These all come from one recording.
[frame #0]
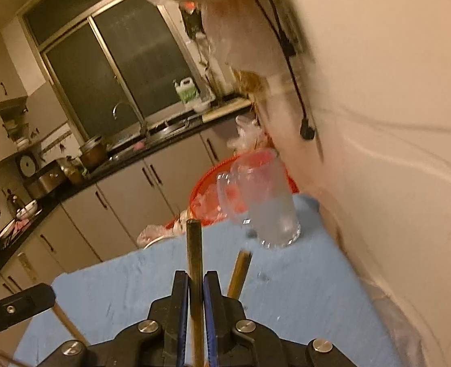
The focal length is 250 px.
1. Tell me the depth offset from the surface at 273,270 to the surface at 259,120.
37.1 in
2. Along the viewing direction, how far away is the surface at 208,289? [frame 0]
4.1 in
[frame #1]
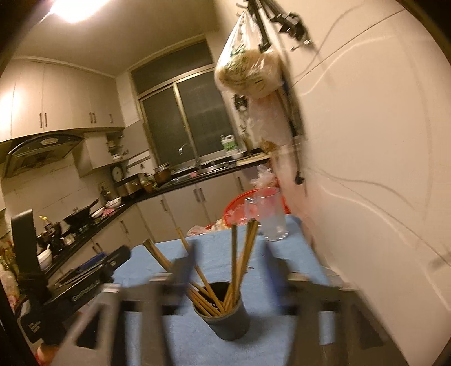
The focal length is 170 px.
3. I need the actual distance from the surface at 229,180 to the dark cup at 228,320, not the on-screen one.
54.1 in
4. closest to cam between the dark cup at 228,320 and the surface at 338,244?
the dark cup at 228,320
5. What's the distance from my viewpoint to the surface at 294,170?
31.0 in
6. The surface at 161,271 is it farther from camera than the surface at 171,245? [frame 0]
no
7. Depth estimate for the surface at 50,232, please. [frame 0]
49.9 in
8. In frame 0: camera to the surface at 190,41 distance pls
64.8 in
